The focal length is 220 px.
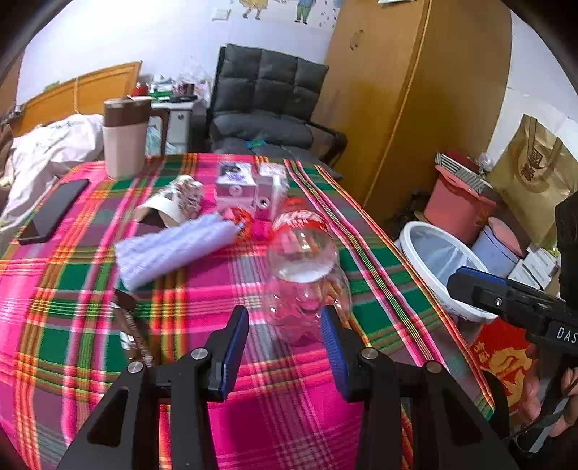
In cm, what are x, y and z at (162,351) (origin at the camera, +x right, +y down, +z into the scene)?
(-8.4, 6.7, 12.4)

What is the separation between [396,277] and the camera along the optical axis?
0.795 ft

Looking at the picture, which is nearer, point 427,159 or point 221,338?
point 221,338

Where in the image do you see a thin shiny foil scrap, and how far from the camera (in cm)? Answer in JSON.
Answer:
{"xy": [130, 322], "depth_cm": 11.4}

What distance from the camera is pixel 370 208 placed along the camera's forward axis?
27.68 inches

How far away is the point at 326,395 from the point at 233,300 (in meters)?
0.101

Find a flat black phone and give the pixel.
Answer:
[54,212]

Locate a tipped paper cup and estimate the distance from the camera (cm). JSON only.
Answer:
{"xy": [173, 204], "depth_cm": 20.4}

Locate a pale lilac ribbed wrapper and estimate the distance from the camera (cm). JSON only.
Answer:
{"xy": [173, 250], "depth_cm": 16.2}

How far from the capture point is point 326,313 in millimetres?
109

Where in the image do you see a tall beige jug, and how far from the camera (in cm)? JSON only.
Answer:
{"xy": [125, 137], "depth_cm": 23.4}

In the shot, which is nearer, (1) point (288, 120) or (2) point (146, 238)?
(2) point (146, 238)

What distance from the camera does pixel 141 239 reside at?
15.5 centimetres

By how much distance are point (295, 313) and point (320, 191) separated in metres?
0.284

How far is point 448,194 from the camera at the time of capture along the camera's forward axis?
57.0 centimetres

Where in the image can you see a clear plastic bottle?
(303, 275)

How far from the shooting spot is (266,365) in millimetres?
137

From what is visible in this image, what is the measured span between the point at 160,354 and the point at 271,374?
3.01 inches

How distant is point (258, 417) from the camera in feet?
0.354

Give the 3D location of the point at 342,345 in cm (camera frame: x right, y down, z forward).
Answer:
(2.2, 3.7, 8.2)

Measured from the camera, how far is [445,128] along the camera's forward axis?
51.3 cm

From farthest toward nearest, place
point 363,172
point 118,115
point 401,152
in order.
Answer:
point 363,172
point 401,152
point 118,115

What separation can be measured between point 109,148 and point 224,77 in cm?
59.0
